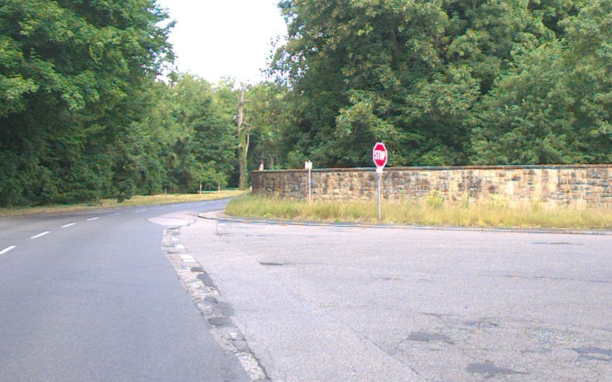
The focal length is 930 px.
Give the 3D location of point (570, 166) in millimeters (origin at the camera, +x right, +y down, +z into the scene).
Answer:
(11468, -989, 40324)

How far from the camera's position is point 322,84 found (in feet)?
210

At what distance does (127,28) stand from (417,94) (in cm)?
2311

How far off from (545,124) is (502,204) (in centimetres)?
1324

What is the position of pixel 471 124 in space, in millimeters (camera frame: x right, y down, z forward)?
(10008, -3814, 56278)

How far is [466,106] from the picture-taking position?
181 ft

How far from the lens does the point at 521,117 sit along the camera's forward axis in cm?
4905

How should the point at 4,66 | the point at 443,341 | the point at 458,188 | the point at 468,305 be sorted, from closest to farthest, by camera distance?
the point at 443,341, the point at 468,305, the point at 4,66, the point at 458,188

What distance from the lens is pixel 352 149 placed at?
60999 millimetres

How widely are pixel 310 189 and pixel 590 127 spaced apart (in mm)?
18518

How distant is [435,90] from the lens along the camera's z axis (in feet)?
184

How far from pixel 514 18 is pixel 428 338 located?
50788 millimetres

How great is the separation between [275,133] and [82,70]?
3296 cm

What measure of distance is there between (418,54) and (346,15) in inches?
326

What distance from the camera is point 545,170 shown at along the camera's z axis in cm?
4071

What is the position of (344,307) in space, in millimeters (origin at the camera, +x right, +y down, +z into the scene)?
(466, 1330, 11238)

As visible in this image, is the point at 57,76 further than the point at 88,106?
No

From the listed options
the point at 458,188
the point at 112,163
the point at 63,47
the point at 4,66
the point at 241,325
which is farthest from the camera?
the point at 112,163

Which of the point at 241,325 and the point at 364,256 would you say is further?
the point at 364,256

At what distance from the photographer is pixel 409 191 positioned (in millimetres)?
42981

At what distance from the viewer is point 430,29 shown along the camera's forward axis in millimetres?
58213

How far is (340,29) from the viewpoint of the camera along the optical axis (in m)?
57.4
